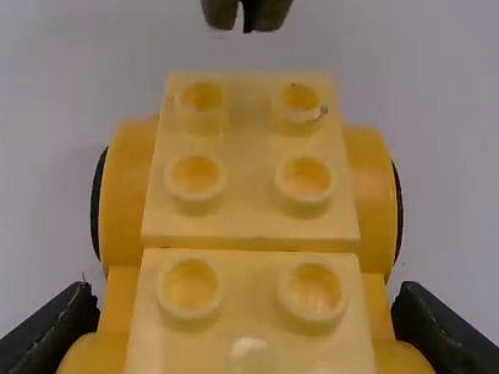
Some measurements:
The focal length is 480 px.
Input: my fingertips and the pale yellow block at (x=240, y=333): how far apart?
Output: 35 mm away.
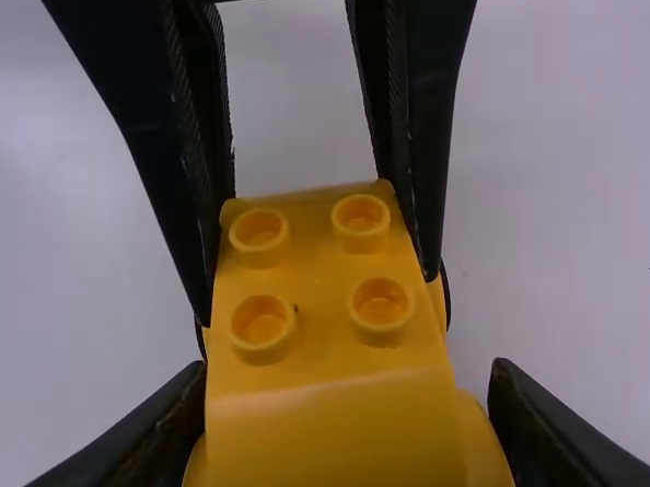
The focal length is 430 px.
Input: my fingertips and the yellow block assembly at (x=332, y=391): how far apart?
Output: 35 mm away.
